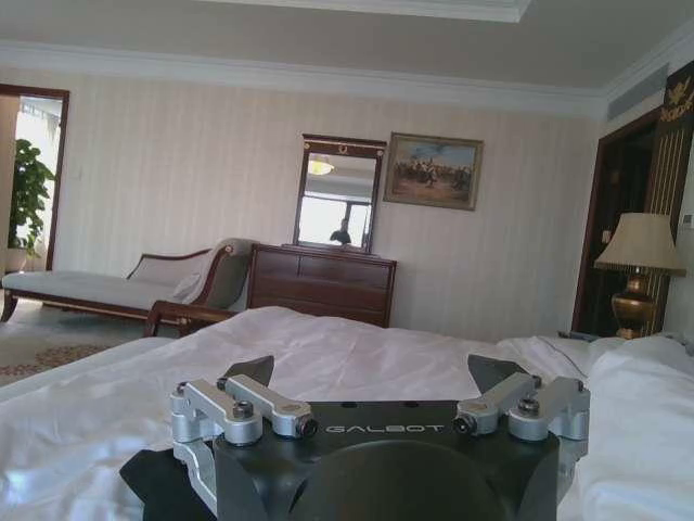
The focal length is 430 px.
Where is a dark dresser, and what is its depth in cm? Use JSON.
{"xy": [323, 282], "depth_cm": 333.0}
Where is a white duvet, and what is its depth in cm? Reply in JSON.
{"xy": [71, 431], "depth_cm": 60.4}
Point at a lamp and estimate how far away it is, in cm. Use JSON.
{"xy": [640, 250], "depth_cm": 225.4}
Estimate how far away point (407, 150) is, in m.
3.681
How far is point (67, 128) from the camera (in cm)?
394.2
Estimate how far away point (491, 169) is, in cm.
362.9
